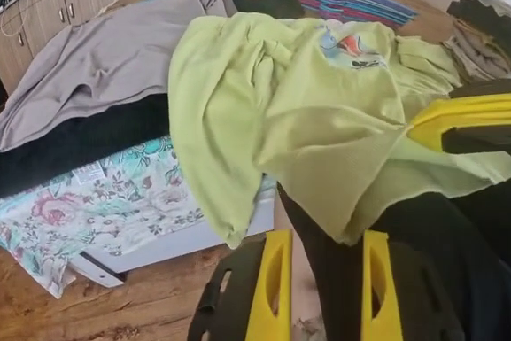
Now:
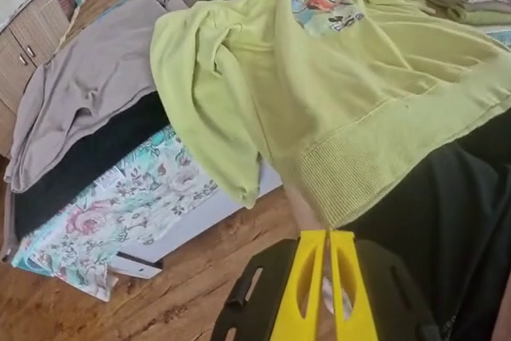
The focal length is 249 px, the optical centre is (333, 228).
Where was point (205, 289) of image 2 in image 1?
[164, 318]
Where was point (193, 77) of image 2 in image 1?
[211, 92]
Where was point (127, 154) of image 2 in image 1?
[114, 153]
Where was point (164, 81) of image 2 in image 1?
[180, 86]
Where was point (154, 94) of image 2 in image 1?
[162, 96]
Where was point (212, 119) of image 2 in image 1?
[217, 143]
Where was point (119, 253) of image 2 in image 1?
[82, 253]
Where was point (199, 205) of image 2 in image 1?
[179, 230]
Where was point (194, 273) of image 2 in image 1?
[156, 297]
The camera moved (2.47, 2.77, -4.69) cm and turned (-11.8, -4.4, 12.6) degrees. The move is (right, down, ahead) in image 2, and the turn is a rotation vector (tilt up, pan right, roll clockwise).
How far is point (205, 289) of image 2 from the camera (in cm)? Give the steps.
Match in image 1: (164, 318)
Lens distortion: too large to triangulate
Depth by eye ~ 74.1 cm
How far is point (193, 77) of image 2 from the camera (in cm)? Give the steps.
Match in image 1: (211, 92)
Lens distortion: too large to triangulate
Depth by eye ~ 29.8 cm
